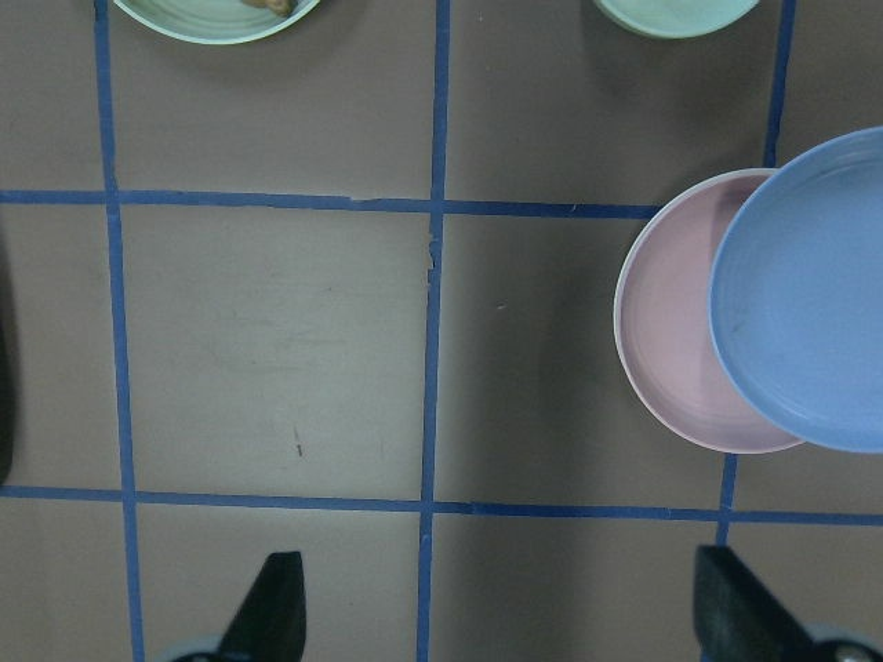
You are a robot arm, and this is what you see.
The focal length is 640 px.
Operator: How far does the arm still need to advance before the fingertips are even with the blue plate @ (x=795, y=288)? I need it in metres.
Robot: about 0.315 m
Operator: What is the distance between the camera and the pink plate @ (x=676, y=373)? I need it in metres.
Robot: about 0.492 m
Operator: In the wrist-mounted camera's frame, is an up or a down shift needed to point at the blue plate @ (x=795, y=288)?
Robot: up
